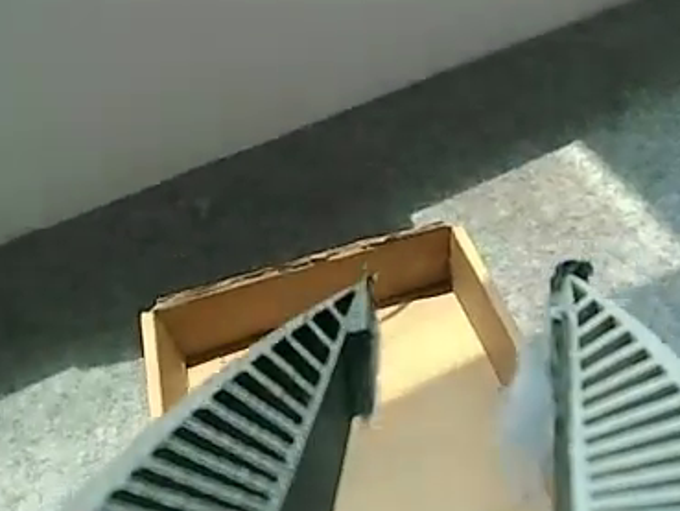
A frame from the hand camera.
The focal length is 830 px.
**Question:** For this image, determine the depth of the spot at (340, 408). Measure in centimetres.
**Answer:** 12 centimetres

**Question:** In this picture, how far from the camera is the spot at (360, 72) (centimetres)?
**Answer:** 52 centimetres

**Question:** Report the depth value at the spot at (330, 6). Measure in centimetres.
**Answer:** 48 centimetres

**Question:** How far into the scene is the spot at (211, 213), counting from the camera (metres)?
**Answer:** 0.48 metres

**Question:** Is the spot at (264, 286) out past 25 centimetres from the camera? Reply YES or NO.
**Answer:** YES

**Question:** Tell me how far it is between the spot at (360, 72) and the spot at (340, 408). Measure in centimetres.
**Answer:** 42 centimetres

